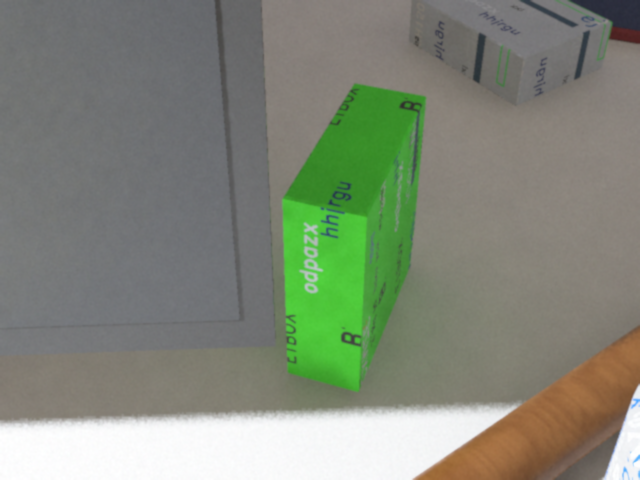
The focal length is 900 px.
camera proximity pixel <175, 319> vs the box seen at <512, 42>: pixel <175, 319>
lens-to-pixel <8, 451> distance: 12.2 inches
depth diff pixel <582, 288> - pixel <185, 83>: 7.2 inches
distance from camera to pixel <23, 194>: 8.1 inches
pixel <19, 224> z-depth: 8.3 inches
pixel <426, 6> depth (from camera): 19.9 inches
measured distance pixel <582, 288> to the box seen at <512, 42>: 6.2 inches
